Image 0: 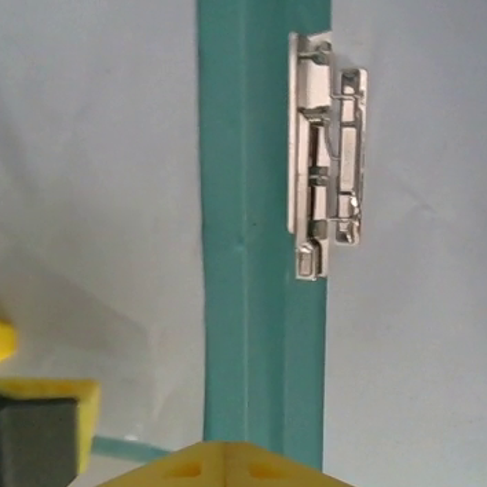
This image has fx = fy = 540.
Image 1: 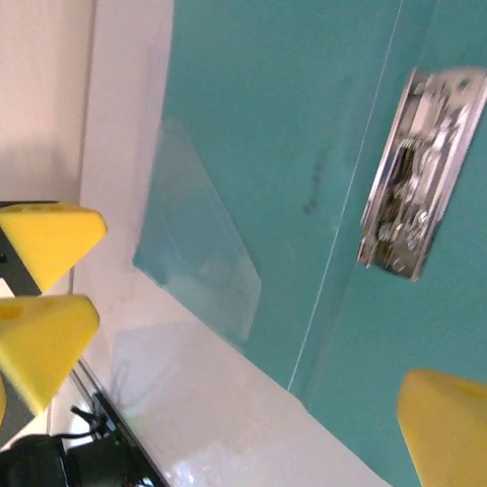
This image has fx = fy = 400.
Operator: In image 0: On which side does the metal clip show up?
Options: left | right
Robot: right
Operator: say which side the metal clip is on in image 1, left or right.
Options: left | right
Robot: right
